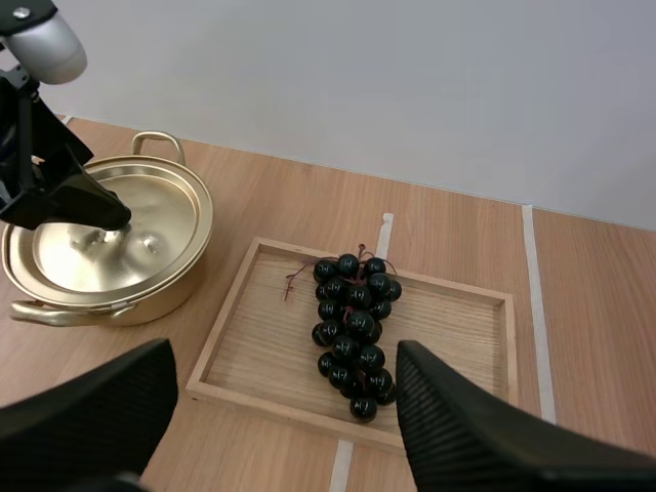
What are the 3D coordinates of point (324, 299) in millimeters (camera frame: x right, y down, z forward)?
(-6, 45, 364)

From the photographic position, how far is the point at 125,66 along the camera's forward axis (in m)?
0.453

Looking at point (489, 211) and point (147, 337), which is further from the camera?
point (489, 211)

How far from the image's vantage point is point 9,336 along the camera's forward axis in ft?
1.153

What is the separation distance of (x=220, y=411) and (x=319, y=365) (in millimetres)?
90

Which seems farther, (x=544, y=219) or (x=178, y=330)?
(x=544, y=219)

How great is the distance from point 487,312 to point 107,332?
355 mm

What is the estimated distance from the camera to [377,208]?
46.5 centimetres

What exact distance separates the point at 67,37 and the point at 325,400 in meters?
0.295

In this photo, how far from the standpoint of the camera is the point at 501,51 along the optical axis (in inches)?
13.72

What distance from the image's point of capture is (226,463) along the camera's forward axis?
0.301 metres

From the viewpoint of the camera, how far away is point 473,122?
1.345 feet

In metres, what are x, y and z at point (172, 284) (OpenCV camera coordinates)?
(-0.126, 0.028, 0.317)

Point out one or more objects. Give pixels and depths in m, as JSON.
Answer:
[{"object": "pot", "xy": [104, 241], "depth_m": 0.327}, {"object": "tray", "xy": [451, 308], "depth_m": 0.381}]

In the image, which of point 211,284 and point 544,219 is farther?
point 544,219

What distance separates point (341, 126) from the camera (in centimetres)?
45.2

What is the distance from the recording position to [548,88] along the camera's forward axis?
14.33 inches

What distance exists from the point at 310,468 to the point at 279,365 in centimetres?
8.3
